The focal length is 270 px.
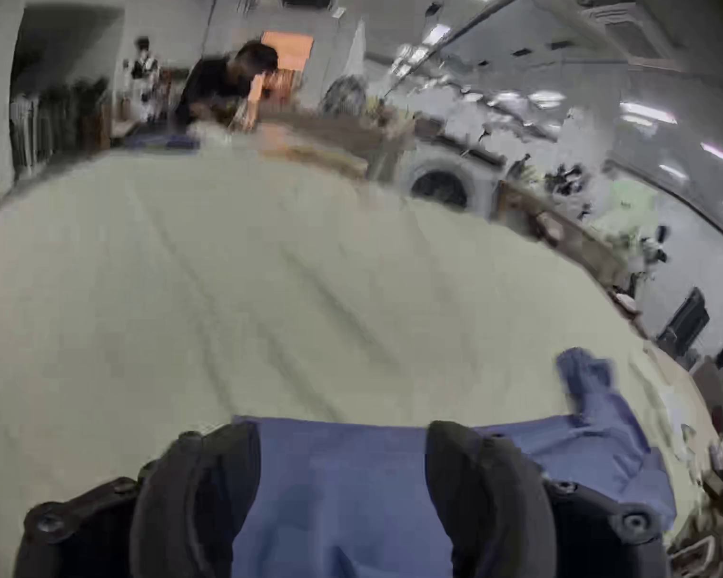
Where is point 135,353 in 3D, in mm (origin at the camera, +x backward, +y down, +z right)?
(-169, 52, -188)

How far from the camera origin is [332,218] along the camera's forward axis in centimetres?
49.0

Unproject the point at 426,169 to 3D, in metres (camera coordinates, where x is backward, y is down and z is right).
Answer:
(-1.369, -0.649, 0.361)

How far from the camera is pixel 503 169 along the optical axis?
1.359 metres

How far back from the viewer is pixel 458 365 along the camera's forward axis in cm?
30.3

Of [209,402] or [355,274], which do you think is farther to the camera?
[355,274]

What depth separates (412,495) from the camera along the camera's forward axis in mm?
166

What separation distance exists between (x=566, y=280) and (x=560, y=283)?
104 millimetres

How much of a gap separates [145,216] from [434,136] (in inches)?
53.50

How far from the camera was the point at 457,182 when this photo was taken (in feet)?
4.641

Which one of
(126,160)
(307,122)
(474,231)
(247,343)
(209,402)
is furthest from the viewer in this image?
(307,122)

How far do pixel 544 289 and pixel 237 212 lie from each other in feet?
2.445

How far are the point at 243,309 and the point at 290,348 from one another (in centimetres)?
6.3

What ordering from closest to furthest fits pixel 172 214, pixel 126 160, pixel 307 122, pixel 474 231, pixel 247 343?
pixel 247 343 < pixel 172 214 < pixel 126 160 < pixel 474 231 < pixel 307 122

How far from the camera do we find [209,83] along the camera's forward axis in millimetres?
1046

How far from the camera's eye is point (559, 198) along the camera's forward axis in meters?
3.537

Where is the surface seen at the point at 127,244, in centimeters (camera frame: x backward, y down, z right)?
(-25.0, -6.0, -28.7)

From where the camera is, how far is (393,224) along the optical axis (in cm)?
57.2

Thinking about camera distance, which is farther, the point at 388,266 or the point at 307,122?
the point at 307,122

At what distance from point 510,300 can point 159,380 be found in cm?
56.7

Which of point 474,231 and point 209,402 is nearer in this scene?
point 209,402

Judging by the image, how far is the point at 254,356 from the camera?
0.711 ft

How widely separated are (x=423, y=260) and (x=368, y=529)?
1.382 feet
